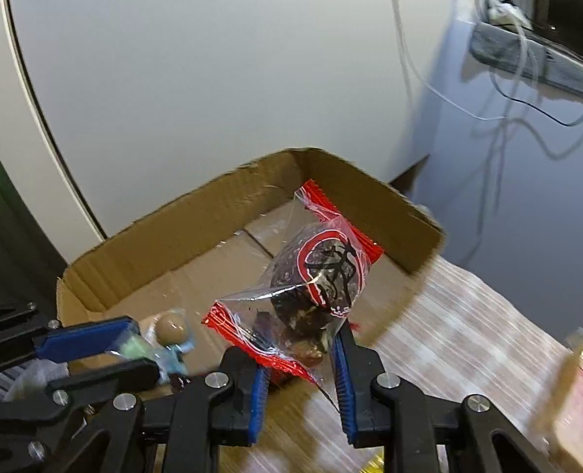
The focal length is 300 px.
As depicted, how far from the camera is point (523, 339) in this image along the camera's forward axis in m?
0.185

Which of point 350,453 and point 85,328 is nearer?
point 85,328

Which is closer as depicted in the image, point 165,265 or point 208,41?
point 208,41

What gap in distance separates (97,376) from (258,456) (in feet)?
0.380

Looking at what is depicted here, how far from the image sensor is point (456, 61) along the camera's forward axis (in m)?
0.447

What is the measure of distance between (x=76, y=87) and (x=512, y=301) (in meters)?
0.863

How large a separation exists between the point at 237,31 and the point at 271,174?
0.459 feet

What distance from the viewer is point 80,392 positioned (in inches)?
3.47

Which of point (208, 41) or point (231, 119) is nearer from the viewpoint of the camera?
point (208, 41)

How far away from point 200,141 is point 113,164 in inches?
3.17

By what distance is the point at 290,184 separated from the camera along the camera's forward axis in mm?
302

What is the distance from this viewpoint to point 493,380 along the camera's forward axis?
0.168 metres

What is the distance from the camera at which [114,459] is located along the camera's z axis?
0.143 ft

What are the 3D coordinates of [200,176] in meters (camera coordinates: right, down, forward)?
(-0.085, -0.057, 0.272)

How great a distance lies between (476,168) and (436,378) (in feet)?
1.722

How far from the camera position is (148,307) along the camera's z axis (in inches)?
9.13

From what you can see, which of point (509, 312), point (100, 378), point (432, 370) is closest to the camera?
point (100, 378)

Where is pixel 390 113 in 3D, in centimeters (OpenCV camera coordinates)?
(15.6, -19.7, 43.4)

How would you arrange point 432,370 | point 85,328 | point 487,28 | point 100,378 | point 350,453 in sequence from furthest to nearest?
point 487,28, point 432,370, point 350,453, point 85,328, point 100,378

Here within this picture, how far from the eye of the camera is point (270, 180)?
28.6 cm

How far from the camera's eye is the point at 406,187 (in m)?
0.699

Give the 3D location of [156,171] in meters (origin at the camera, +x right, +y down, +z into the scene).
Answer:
(-0.115, -0.056, 0.236)

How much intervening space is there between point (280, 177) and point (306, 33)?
154 mm
